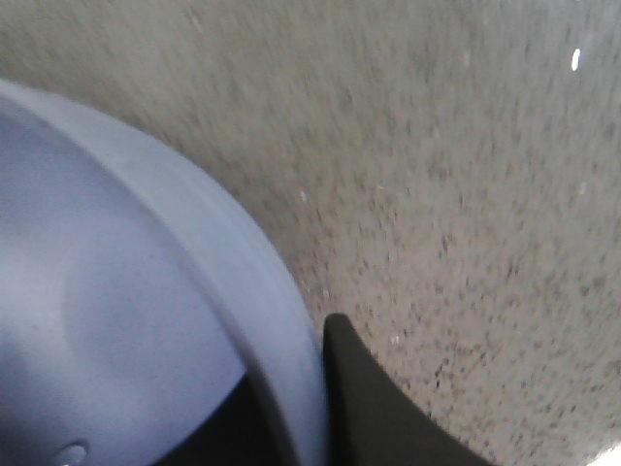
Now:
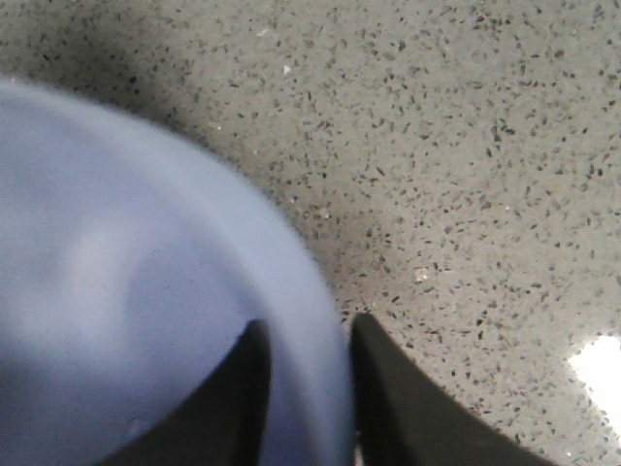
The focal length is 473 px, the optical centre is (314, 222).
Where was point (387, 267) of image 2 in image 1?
[370, 332]
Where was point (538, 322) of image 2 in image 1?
[478, 375]
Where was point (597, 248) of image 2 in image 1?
[517, 320]
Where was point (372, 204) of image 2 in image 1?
[359, 285]
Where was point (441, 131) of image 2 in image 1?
[408, 236]
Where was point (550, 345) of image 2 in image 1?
[488, 392]
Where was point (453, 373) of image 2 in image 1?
hidden
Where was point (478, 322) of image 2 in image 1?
[436, 374]
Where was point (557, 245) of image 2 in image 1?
[489, 318]
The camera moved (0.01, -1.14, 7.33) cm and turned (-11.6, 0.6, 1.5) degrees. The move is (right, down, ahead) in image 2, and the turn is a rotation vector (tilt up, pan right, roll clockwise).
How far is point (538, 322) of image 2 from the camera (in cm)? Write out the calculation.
In image 1: (478, 375)
Lens distortion: small
Corrected for the turn = (478, 375) rotated by (11.6, -0.6, -1.5) degrees = (468, 270)
Disparity in x = 468 − 538 = -70 px
Pixels from centre = 468 − 314 = 154 px
Depth = (focal length × move right − pixels from centre × move ahead) / disparity = (473 × 0.01 − 154 × 7.33) / (-70) = (4.73 − 1128.82) / (-70) = -1124.09 / (-70) = 16.1 cm
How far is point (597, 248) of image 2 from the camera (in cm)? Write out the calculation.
In image 1: (517, 320)
Lens distortion: small
Corrected for the turn = (517, 320) rotated by (11.6, -0.6, -1.5) degrees = (508, 218)
Disparity in x = 508 − 597 = -89 px
Pixels from centre = 508 − 314 = 194 px
Depth = (focal length × move right − pixels from centre × move ahead) / disparity = (473 × 0.01 − 194 × 7.33) / (-89) = (4.73 − 1422.02) / (-89) = -1417.29 / (-89) = 15.9 cm
